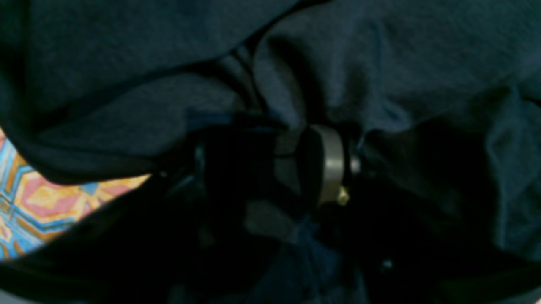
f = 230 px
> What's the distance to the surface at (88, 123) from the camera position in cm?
approx. 8.9 cm
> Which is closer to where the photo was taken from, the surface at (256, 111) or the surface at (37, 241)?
the surface at (256, 111)
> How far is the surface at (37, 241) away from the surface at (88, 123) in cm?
approx. 8.6 cm
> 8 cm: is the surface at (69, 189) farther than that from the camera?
yep
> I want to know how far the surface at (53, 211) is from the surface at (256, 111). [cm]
approx. 12.1 cm
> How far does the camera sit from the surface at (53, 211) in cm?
approx. 11.8 cm
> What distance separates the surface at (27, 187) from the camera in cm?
approx. 11.6 cm
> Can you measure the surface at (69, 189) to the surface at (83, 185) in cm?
approx. 1.0 cm
